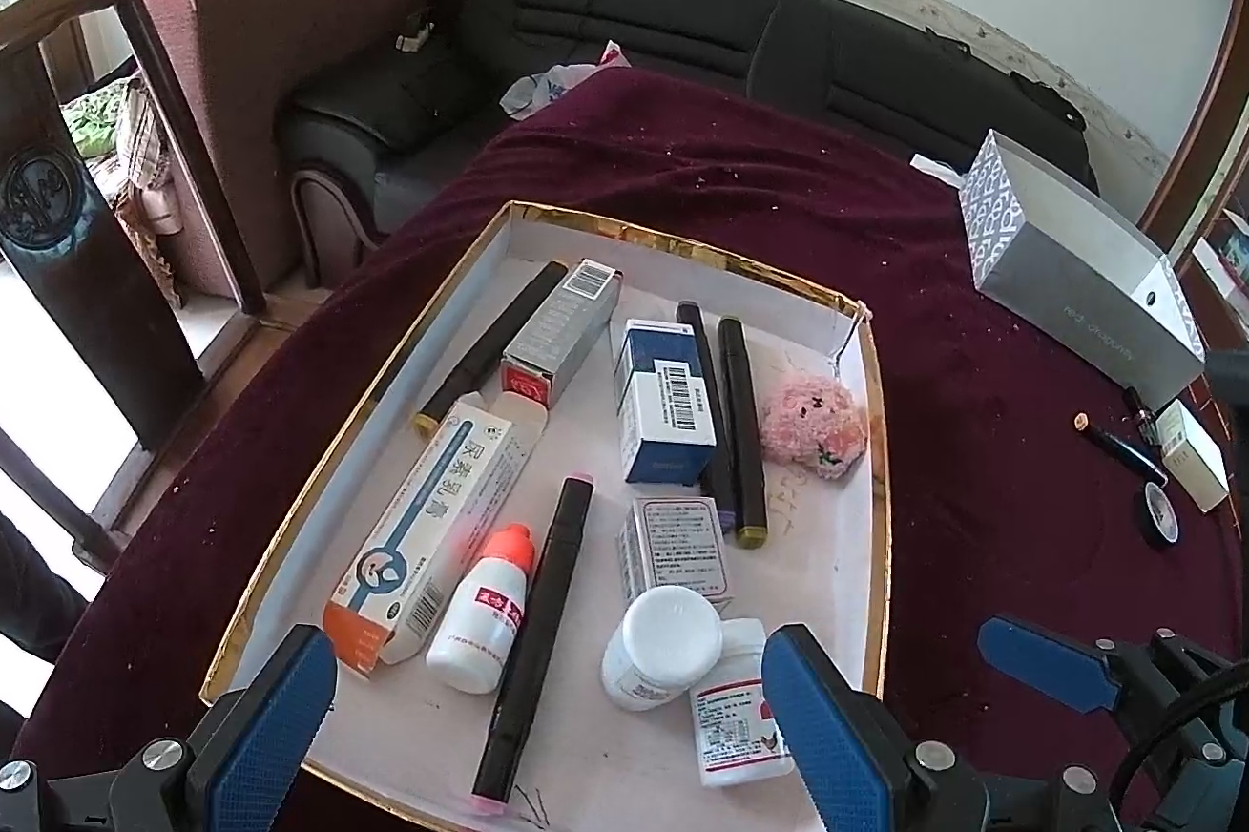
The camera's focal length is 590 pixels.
depth check: the red-capped dropper bottle at (489, 609) vs the pink plush toy at (815, 427), which is farther
Answer:
The pink plush toy, it's more distant.
Looking at the red-capped dropper bottle at (489, 609), how wide is it, in centimeters?
Answer:
About 2.6 centimeters across.
